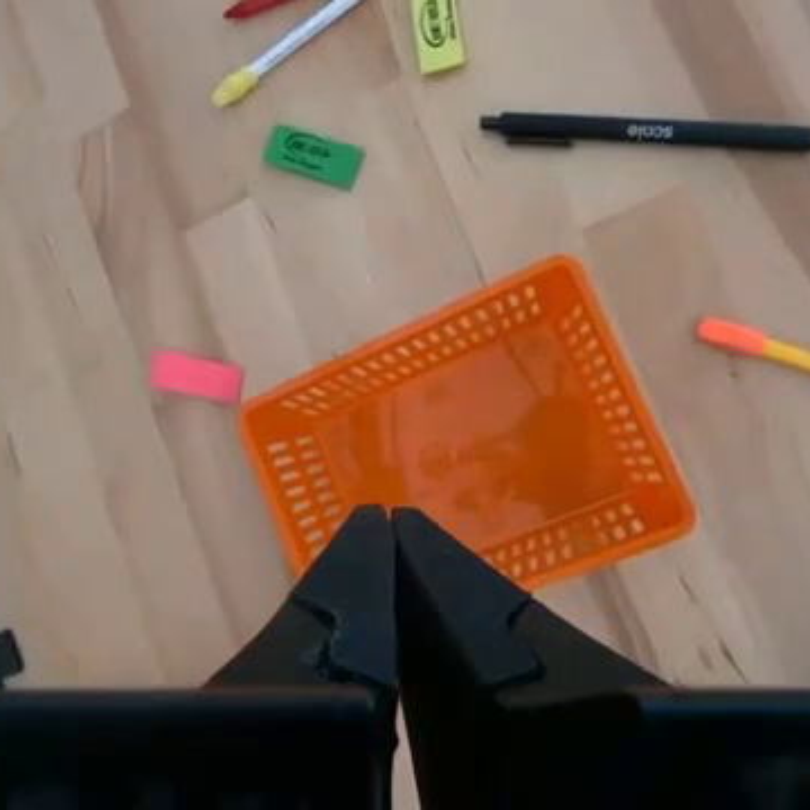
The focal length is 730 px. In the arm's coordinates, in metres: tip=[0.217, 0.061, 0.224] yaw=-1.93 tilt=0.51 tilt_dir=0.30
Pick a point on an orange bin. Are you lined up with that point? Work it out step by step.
Orange bin: pixel (478, 424)
Where the gripper would land: (516, 471)
Gap right in the picture: about -0.017 m
Gap up in the picture: about 0.022 m
Picture right, in the arm's axes = (cos(yaw), sin(yaw)) = (cos(-1.93), sin(-1.93)) = (-0.352, -0.936)
Picture up, in the arm's axes = (-sin(yaw), cos(yaw)) = (0.936, -0.352)
Move = gap right * picture right + gap up * picture up = -0.017 * (-0.352, -0.936) + 0.022 * (0.936, -0.352) = (0.027, 0.008) m
Goal = tip + move = (0.217, 0.061) + (0.027, 0.008) = (0.244, 0.069) m
Length of the move = sqrt(0.027^2 + 0.008^2) = 0.028 m
Lined up (within 0.02 m)? 0.028 >= 0.02, so no
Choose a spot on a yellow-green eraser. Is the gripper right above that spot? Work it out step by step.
Yellow-green eraser: pixel (448, 57)
Where the gripper would land: (516, 471)
Gap right in the picture: about -0.027 m
Gap up in the picture: about 0.193 m
Picture right, in the arm's axes = (cos(yaw), sin(yaw)) = (cos(-1.93), sin(-1.93)) = (-0.352, -0.936)
Picture up, in the arm's axes = (-sin(yaw), cos(yaw)) = (0.936, -0.352)
Move = gap right * picture right + gap up * picture up = -0.027 * (-0.352, -0.936) + 0.193 * (0.936, -0.352) = (0.190, -0.043) m
Goal = tip + move = (0.217, 0.061) + (0.190, -0.043) = (0.407, 0.018) m
Length of the move = sqrt(0.190^2 + (-0.043)^2) = 0.195 m
Lined up (within 0.02 m)? 0.195 >= 0.02, so no
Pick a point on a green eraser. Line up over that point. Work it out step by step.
Green eraser: pixel (302, 154)
Where the gripper would land: (516, 471)
Gap right in the picture: about -0.099 m
Gap up in the picture: about 0.156 m
Picture right, in the arm's axes = (cos(yaw), sin(yaw)) = (cos(-1.93), sin(-1.93)) = (-0.352, -0.936)
Picture up, in the arm's axes = (-sin(yaw), cos(yaw)) = (0.936, -0.352)
Move = gap right * picture right + gap up * picture up = -0.099 * (-0.352, -0.936) + 0.156 * (0.936, -0.352) = (0.181, 0.038) m
Goal = tip + move = (0.217, 0.061) + (0.181, 0.038) = (0.398, 0.099) m
Length of the move = sqrt(0.181^2 + 0.038^2) = 0.185 m
Already lined up (within 0.02 m)? 0.185 >= 0.02, so no
